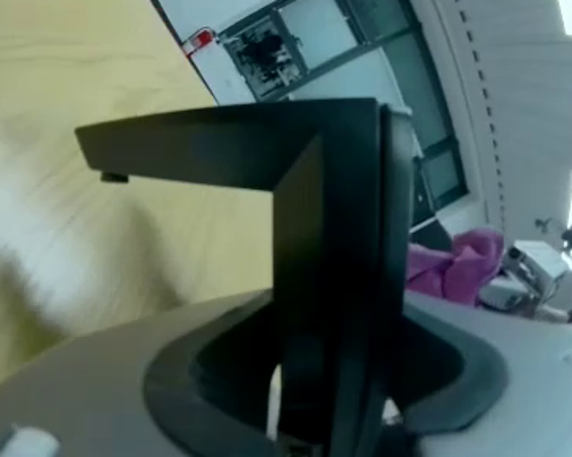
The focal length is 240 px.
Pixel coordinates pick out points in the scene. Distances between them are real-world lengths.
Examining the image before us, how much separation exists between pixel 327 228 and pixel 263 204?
33.8cm

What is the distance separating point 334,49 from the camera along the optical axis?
194.2 cm

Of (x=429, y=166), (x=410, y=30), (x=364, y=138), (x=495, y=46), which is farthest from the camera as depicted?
(x=429, y=166)

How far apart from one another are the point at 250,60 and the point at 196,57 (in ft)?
1.728

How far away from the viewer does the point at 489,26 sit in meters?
1.148

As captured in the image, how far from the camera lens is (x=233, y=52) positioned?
1.940m

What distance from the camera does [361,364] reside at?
8.4 centimetres

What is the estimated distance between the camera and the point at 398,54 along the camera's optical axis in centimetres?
195.7

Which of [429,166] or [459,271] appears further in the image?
[429,166]

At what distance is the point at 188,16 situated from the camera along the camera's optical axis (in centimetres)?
159.2

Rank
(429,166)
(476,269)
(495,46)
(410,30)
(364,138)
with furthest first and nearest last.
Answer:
(429,166) > (410,30) > (495,46) > (476,269) > (364,138)

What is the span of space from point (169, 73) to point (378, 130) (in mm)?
317

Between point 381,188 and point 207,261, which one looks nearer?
point 381,188

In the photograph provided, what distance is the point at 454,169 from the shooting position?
9.015 ft

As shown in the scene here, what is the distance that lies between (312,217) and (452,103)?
3107mm

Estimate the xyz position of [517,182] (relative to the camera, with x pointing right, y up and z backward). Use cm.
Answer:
(268.7, 41.6, -202.1)

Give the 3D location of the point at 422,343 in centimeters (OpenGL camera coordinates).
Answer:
(4.8, -4.4, -7.8)

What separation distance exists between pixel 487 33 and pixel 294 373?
8.892 feet

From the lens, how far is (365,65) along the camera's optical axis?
2029 millimetres

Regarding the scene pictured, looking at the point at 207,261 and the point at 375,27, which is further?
the point at 375,27

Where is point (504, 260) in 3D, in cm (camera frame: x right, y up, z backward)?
(28.5, -5.6, -24.7)

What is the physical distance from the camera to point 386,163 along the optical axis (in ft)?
0.231

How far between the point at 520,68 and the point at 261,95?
8.089 feet
